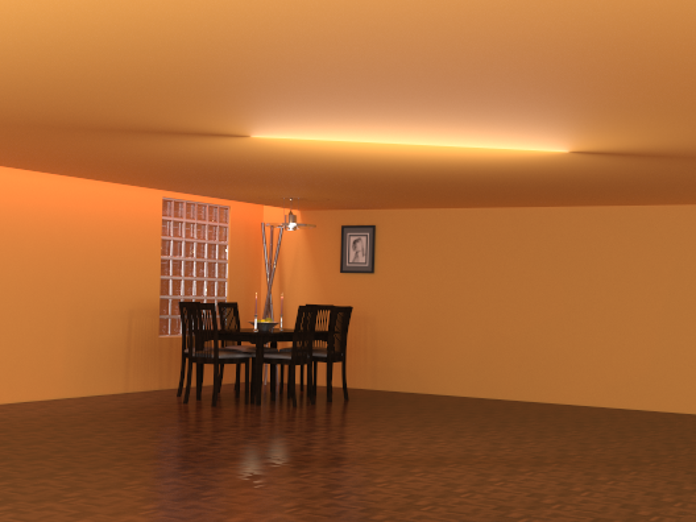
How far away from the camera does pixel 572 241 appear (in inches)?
405

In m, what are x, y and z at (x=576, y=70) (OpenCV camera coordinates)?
(0.81, -0.67, 4.26)

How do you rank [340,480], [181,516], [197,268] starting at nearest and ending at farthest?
1. [181,516]
2. [340,480]
3. [197,268]

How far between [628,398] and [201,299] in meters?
3.91

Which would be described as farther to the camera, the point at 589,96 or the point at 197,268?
the point at 197,268

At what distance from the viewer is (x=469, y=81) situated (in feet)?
14.8

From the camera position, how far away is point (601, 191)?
8.86m

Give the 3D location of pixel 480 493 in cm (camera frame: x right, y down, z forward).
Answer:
(61, 107, 537)

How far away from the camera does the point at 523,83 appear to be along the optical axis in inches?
179

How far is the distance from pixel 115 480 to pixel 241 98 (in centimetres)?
185

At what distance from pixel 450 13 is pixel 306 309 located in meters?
5.93

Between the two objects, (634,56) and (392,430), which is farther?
(392,430)

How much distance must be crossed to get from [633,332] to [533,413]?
1.29m

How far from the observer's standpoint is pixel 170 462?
5974 millimetres

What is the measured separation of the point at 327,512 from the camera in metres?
4.75

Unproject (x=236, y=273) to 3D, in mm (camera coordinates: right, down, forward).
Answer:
(-1088, 123, 11361)

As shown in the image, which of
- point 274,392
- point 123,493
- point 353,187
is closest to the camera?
point 123,493

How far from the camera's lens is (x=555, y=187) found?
8.64m

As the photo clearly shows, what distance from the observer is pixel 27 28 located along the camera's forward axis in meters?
3.72

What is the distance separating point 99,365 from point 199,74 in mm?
5545

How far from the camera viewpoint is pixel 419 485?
5521mm

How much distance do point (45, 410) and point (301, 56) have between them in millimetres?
4945

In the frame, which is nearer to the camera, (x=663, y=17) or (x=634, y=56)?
(x=663, y=17)
